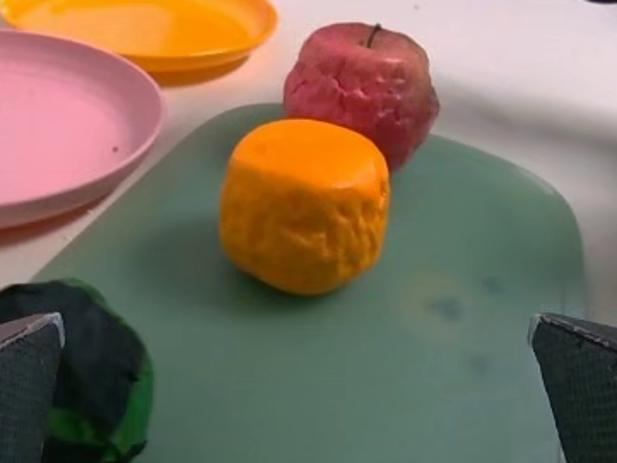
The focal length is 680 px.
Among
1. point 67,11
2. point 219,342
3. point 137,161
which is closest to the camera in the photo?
point 219,342

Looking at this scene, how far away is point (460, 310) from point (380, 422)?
0.241 feet

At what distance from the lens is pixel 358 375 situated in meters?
0.241

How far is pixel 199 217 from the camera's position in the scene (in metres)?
0.304

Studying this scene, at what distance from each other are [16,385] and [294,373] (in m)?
0.163

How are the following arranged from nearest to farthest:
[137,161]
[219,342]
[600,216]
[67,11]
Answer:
1. [219,342]
2. [137,161]
3. [600,216]
4. [67,11]

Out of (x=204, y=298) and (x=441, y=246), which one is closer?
(x=204, y=298)

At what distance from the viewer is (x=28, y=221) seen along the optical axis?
0.270 m

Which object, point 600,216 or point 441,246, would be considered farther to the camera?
point 600,216

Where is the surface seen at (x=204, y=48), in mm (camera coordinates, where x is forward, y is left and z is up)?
(466, 72, 125)

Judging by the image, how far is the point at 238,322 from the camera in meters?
0.252

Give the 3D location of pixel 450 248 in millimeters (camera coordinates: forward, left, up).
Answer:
(314, -64, -8)

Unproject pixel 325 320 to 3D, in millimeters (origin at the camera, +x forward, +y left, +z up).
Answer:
(261, -6, -35)

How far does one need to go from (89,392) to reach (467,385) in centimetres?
14.2

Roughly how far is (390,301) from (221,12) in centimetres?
33.0

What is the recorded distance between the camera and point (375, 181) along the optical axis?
0.839 feet

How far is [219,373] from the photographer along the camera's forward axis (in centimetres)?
23.0

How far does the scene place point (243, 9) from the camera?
51.9 cm

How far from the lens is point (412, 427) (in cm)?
22.5

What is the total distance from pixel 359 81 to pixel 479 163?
0.344 ft

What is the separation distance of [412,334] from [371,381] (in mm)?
32

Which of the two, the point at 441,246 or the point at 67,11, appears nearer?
the point at 441,246

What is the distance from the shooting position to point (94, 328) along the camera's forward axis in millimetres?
169
